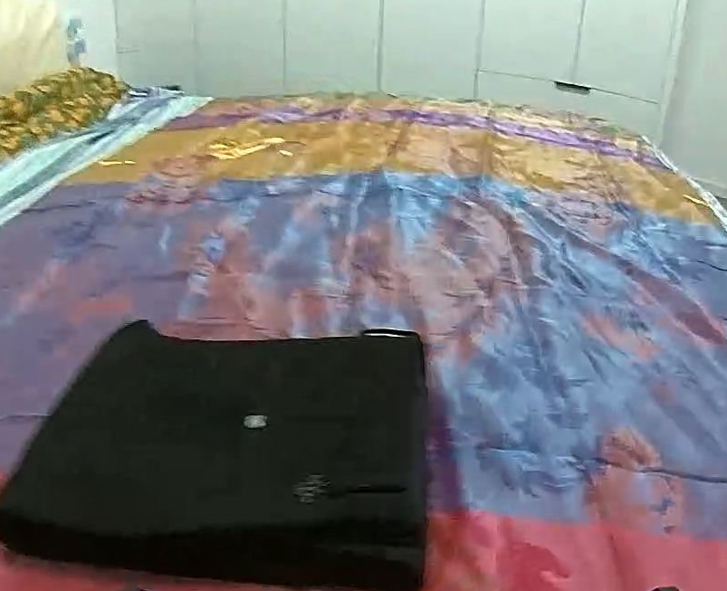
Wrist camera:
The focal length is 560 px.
Query: How far from the camera would you say the spot at pixel (584, 311) is? Answer in inches. Just the number.
Result: 21.7
Query: Estimate depth: the pants at pixel (240, 464). Answer in inches. Just the number.
Result: 13.2
Query: How far is the spot at pixel (584, 311) located from the pants at pixel (240, 464)? Answer in inches. Just the number.
Result: 15.3
Query: quick q: the spot at pixel (458, 60) farther from cam than the spot at pixel (718, 338)?
Result: yep
